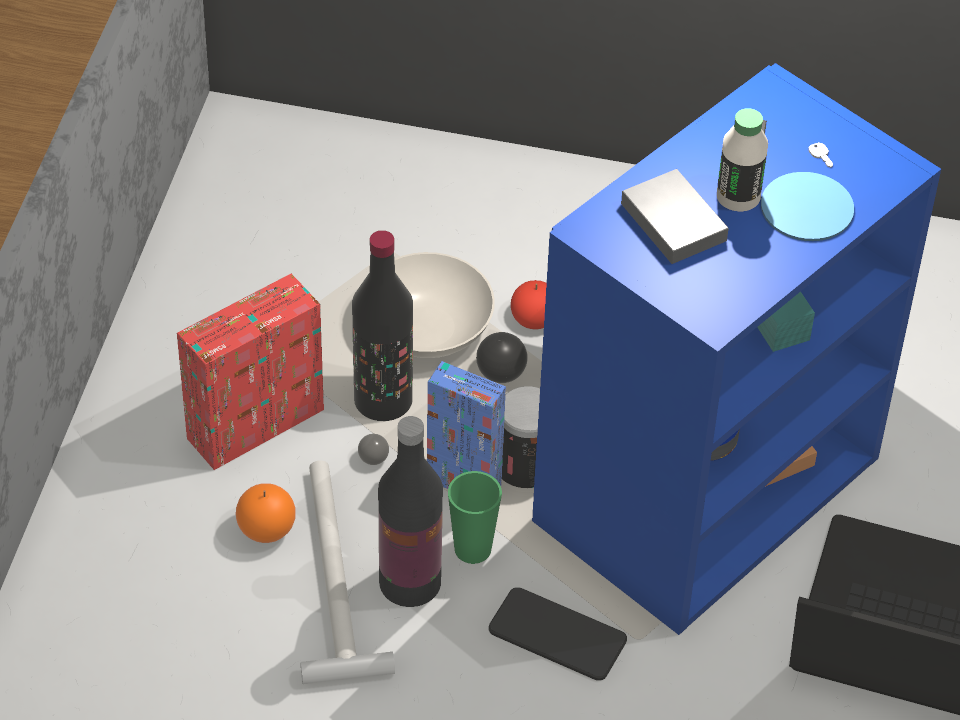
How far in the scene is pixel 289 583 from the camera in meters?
3.27

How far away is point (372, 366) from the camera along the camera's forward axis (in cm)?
335.5

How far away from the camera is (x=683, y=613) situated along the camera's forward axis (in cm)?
319.6

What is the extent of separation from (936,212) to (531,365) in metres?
0.63

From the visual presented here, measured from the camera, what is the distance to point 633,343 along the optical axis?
2.94 meters

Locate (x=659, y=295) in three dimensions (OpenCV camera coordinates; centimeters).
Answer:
(19.4, -7.0, 288.0)

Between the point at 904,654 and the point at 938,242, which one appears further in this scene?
the point at 938,242

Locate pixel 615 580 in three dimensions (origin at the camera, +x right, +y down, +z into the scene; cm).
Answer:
(16.6, 27.0, 326.5)

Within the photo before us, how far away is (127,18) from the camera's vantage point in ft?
10.97

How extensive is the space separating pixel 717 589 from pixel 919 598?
0.810 feet

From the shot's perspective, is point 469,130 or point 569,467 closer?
point 569,467

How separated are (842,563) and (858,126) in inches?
22.35

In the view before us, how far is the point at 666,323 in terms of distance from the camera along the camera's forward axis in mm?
2870

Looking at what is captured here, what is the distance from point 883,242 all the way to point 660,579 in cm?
47.9

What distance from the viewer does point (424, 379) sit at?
3482 mm

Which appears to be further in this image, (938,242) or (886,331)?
(938,242)

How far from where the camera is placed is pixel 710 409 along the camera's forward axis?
9.527 ft
